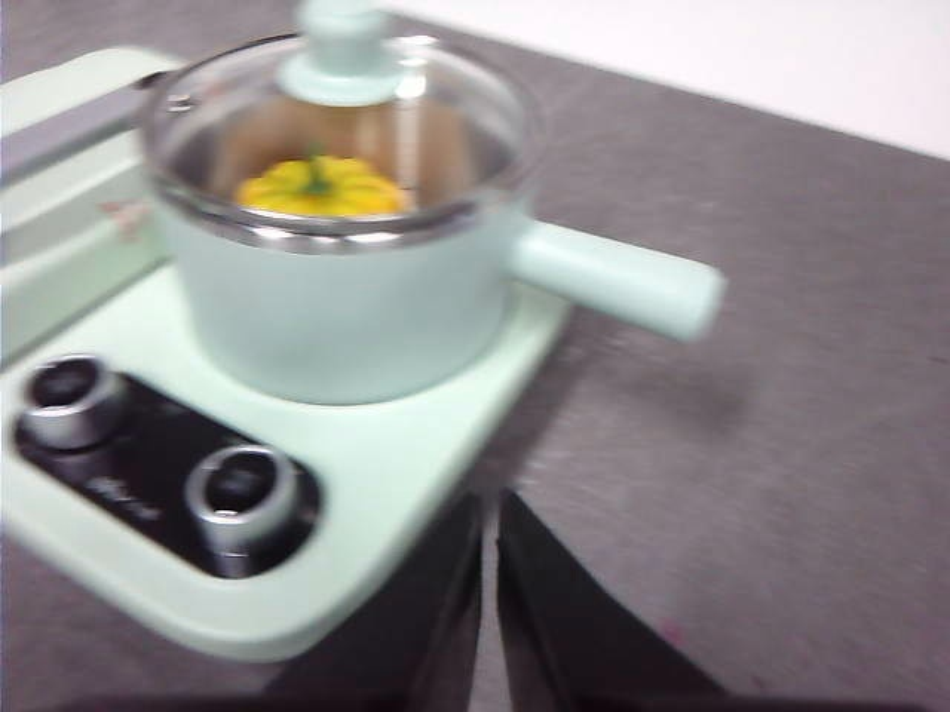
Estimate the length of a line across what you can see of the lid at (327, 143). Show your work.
Physical size ≈ 14.9 cm
Edge pixels: (144, 143), (538, 143)
Apparent size = 538 − 144 = 394 px
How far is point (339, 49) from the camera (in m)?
0.240
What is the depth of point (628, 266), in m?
0.259
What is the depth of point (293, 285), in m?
0.236
